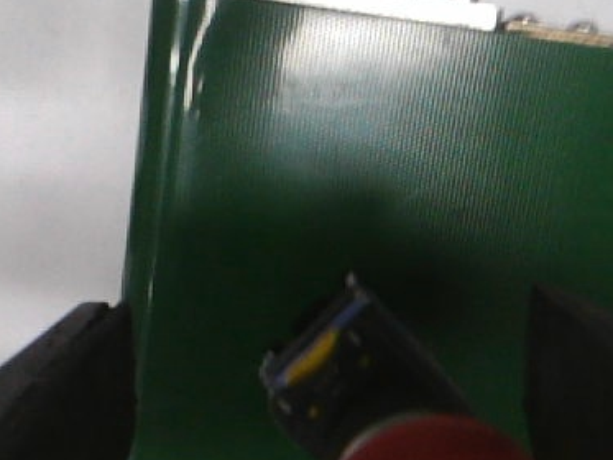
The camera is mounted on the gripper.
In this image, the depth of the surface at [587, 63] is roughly 0.185 meters.
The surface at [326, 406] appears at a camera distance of 0.151 meters.
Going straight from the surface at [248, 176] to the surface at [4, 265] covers 0.109 meters.
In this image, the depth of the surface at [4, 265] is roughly 0.254 meters.
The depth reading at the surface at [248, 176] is 0.185 meters.
